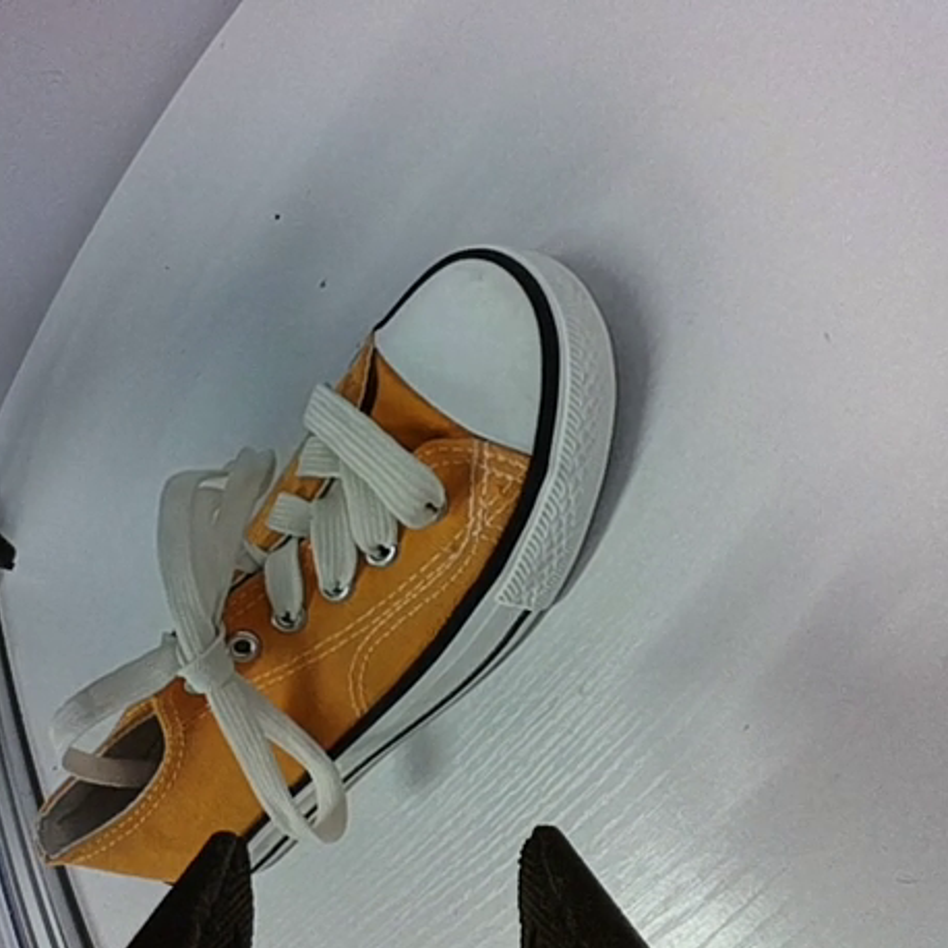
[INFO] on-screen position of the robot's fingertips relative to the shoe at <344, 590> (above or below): Below.
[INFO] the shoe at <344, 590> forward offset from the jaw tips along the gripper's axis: 9.2 centimeters.
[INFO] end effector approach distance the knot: 7.5 centimeters.
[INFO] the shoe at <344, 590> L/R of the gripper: Left.
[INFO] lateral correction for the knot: Left 4.7 centimeters.
